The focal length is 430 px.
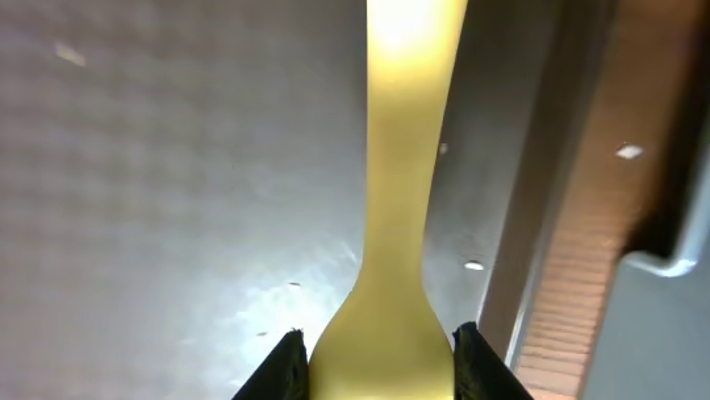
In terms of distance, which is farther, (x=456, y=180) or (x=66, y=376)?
(x=66, y=376)

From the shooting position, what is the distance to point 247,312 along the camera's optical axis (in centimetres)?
18.7

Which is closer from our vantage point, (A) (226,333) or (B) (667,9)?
(B) (667,9)

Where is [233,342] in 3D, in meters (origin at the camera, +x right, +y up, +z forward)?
(-0.054, -0.064, 0.190)

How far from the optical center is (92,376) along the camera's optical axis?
0.658ft

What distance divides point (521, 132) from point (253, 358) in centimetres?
14.9

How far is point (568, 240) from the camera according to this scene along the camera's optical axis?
0.552 feet

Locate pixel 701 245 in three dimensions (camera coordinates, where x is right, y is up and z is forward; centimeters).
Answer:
(11.1, -1.4, 13.1)

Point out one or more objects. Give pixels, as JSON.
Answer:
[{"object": "pale yellow spoon", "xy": [406, 133]}]

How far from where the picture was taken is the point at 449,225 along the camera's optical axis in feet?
0.559

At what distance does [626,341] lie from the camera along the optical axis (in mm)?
158

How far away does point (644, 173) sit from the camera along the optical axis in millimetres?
161

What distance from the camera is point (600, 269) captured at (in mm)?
169

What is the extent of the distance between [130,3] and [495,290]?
7.19 inches

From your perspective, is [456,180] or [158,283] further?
[158,283]

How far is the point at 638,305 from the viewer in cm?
15.5

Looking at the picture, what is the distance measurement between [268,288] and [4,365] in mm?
136

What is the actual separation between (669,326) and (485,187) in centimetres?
7.8
